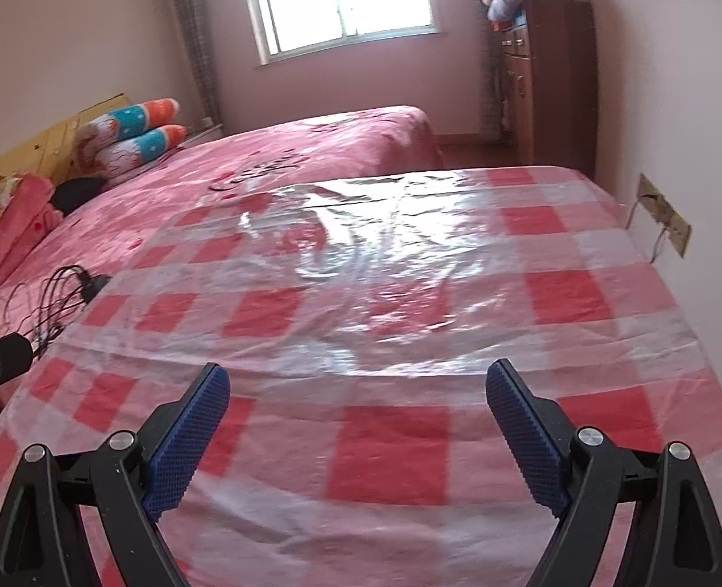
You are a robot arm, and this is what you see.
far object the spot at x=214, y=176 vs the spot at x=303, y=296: the spot at x=214, y=176
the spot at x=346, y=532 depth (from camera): 13.1cm
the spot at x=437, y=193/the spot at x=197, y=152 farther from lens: the spot at x=197, y=152
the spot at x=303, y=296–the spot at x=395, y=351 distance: 9.8cm
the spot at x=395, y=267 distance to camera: 28.3cm
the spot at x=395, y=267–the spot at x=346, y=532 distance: 20.2cm
